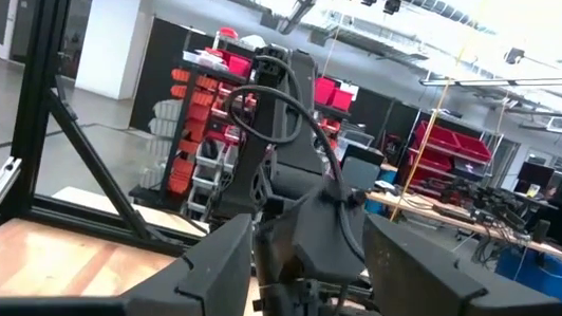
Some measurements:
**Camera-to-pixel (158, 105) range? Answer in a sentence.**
The camera's distance to pixel (158, 105) comes out to 2.54 metres.

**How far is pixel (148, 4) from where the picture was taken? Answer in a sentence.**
The camera's distance to pixel (148, 4) comes out to 4.73 metres.

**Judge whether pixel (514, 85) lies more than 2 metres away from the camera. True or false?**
True

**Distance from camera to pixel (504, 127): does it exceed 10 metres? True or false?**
False

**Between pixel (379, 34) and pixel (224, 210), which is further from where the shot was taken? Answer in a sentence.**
Comparing pixel (224, 210) with pixel (379, 34), the object at greater depth is pixel (379, 34).

